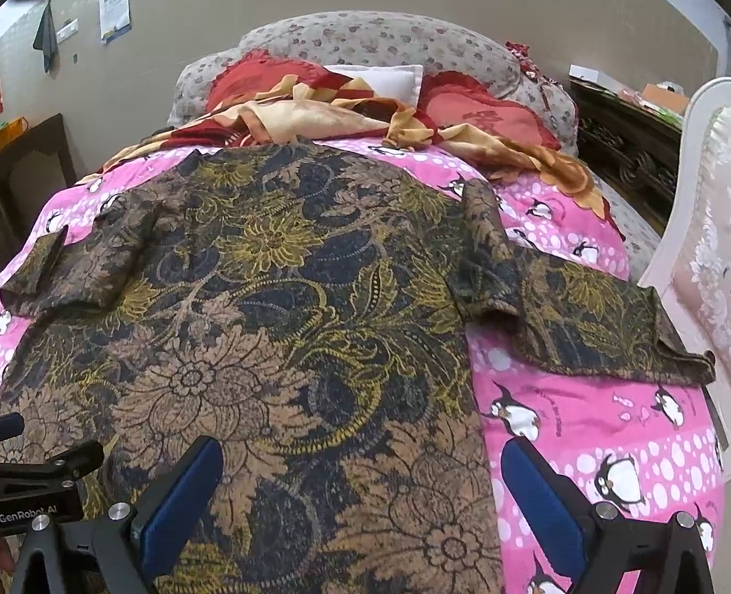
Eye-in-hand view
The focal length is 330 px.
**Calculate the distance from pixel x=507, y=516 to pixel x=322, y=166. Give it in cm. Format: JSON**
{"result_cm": 36.6}

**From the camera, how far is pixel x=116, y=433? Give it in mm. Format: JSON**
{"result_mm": 163}

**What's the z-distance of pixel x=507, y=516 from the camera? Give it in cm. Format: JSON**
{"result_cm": 15.9}

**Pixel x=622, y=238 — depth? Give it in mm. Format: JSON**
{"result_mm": 439}

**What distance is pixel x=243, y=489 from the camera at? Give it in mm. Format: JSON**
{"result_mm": 149}

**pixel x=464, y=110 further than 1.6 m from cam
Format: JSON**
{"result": false}

